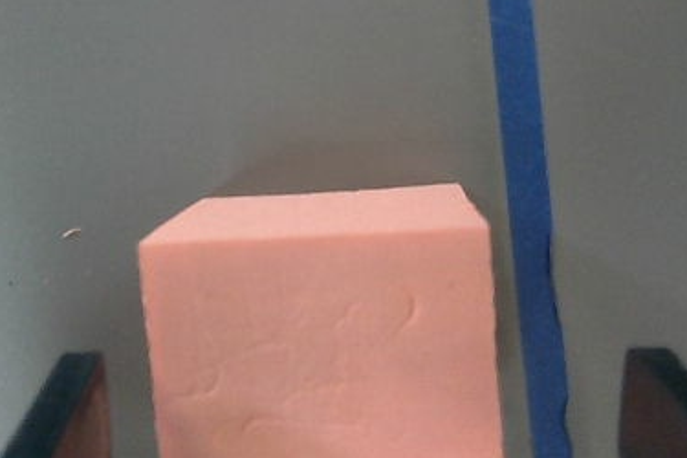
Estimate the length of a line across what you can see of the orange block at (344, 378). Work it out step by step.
True span ≈ 5.9 cm
Opposite edges: (155, 393), (495, 367)
Span in pixels = √((495 − 155)² + (393 − 367)²) = 341 px
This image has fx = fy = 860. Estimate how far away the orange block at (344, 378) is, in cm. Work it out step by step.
Distance from the camera = focal length × true span ÷ span in pixels = 860 × 5.9 ÷ 341 = 14.9 cm
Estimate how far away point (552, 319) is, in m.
0.206
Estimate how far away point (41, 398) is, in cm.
12.9
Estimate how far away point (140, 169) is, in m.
0.209
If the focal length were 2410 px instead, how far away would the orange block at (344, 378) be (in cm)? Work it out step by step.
Distance from the camera = focal length × true span ÷ span in pixels = 2410 × 5.9 ÷ 341 = 41.7 cm
